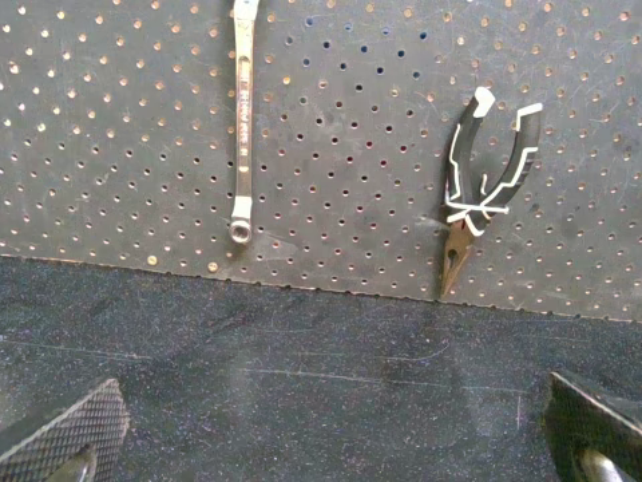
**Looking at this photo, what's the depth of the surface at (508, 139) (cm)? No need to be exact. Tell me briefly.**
The surface at (508, 139) lies at roughly 32 cm from the camera.

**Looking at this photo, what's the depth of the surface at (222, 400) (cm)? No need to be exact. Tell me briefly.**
The surface at (222, 400) lies at roughly 27 cm from the camera.

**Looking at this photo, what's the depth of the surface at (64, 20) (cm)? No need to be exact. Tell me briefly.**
The surface at (64, 20) lies at roughly 30 cm from the camera.

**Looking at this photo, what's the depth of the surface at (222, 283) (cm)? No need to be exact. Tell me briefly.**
The surface at (222, 283) lies at roughly 38 cm from the camera.

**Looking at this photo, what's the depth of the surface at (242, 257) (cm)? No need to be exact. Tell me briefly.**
The surface at (242, 257) lies at roughly 37 cm from the camera.

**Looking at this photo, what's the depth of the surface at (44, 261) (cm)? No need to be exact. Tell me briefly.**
The surface at (44, 261) lies at roughly 38 cm from the camera.

